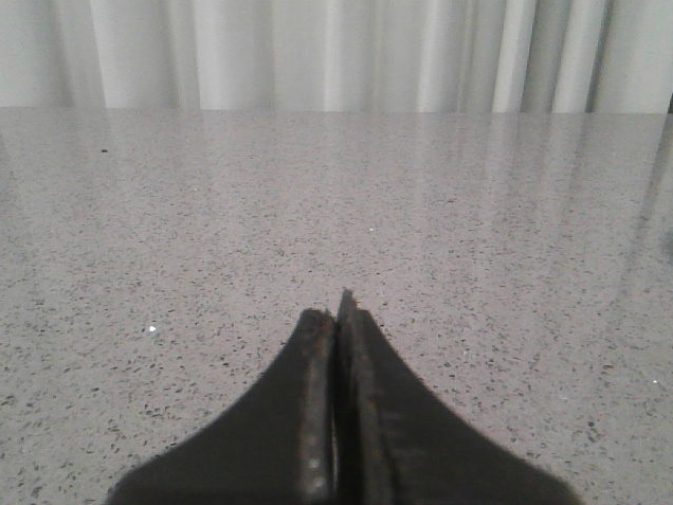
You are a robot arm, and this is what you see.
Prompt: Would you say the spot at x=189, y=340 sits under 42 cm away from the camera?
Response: yes

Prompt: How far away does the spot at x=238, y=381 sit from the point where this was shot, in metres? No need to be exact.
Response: Its depth is about 0.22 m.

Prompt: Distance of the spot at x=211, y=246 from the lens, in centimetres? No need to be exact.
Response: The depth is 34 cm.

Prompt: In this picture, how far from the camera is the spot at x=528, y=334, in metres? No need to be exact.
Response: Looks like 0.25 m.

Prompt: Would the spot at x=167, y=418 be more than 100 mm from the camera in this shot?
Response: yes

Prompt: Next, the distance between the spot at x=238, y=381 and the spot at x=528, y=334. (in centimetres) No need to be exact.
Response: It comes to 14 cm.

